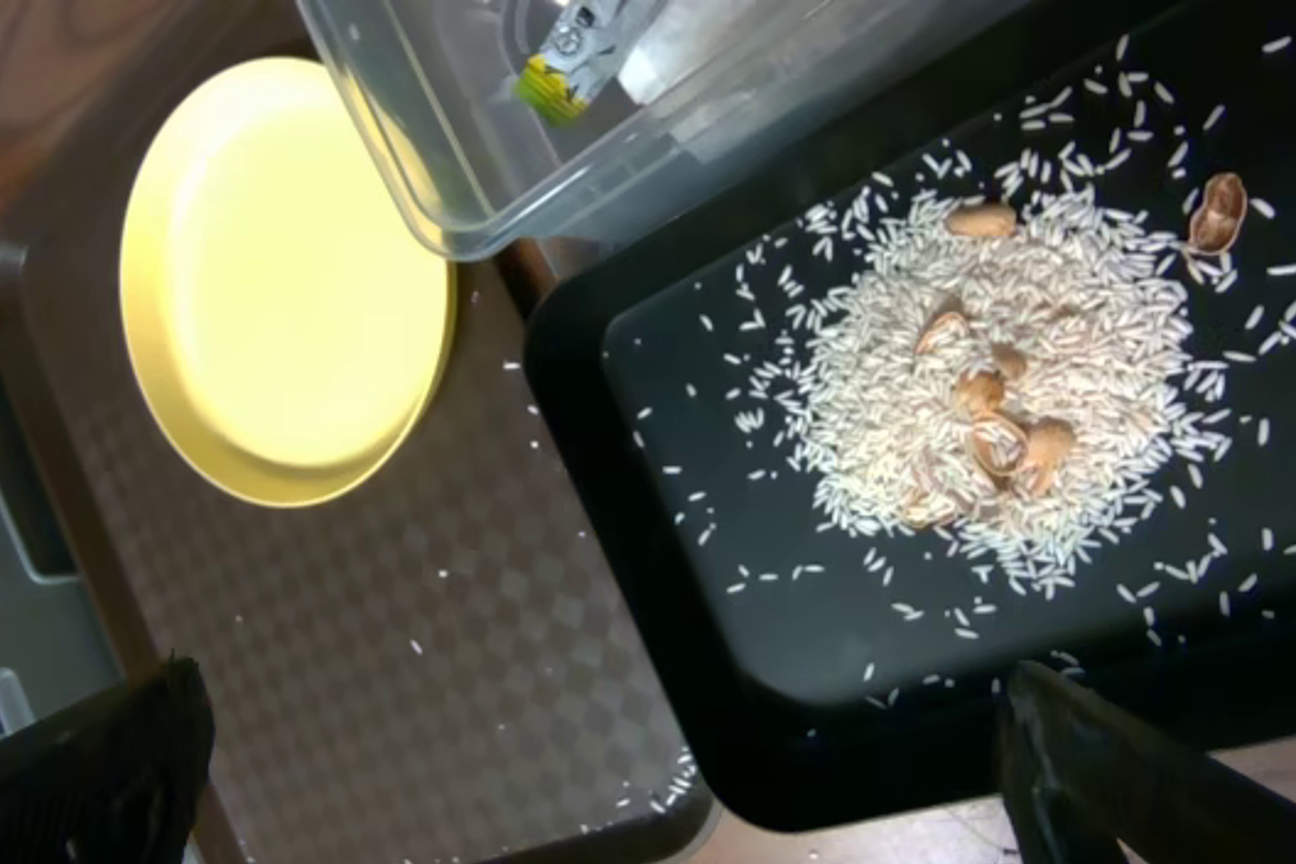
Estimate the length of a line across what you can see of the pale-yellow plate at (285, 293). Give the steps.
Real size ≈ 17.9 cm
Edges: (165, 125), (378, 466)
Size in the image = √((378 - 165)² + (466 - 125)²) = 402 px
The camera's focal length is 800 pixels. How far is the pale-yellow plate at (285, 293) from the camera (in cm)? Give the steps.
Distance = focal length · real size / size in the image = 800 · 17.9 / 402 = 35.6 cm
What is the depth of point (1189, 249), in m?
0.215
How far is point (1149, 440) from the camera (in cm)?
22.3
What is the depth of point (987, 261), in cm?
23.5
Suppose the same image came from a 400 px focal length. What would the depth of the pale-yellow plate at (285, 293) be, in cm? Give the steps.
Distance = focal length · real size / size in the image = 400 · 17.9 / 402 = 17.8 cm
